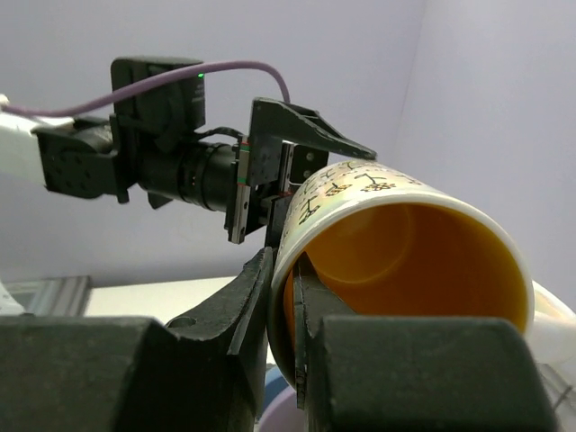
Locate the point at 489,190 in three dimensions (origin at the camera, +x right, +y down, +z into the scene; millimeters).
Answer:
(335, -42, 608)

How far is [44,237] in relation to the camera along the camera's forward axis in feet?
2.407

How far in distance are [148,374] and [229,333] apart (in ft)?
0.109

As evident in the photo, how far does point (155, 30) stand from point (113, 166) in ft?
1.479

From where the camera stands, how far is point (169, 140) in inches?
11.39

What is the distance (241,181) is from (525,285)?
0.184m

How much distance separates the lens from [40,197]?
0.696m

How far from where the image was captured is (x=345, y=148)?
0.219 meters

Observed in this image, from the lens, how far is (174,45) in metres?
0.643

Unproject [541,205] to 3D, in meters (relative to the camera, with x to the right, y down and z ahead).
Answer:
(0.365, -0.013, 0.519)

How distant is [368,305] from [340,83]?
2.191 ft

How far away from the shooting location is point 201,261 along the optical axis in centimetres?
86.9

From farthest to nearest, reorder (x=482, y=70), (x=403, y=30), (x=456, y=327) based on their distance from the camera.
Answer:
(x=403, y=30) > (x=482, y=70) > (x=456, y=327)

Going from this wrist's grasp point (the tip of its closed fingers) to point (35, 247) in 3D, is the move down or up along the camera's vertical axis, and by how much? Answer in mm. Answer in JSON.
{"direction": "down", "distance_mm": 52}

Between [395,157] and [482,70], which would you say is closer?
[482,70]

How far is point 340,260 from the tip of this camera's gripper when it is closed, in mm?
59

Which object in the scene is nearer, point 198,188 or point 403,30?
point 198,188

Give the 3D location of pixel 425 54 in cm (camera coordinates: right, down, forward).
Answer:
(27.9, -34.3, 75.3)

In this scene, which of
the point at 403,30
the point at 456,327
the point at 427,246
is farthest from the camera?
the point at 403,30

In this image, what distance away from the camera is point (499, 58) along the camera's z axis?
0.579 metres

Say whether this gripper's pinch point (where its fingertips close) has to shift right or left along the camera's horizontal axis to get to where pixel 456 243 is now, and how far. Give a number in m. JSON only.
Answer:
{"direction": "right", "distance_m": 0.074}

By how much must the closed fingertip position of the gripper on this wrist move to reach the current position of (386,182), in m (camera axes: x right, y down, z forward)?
(0.038, -0.030, -0.023)

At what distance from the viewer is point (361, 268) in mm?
199

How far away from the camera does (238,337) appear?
0.194ft

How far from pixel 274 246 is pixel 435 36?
646mm

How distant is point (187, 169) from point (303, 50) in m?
0.521

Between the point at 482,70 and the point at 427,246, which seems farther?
the point at 482,70
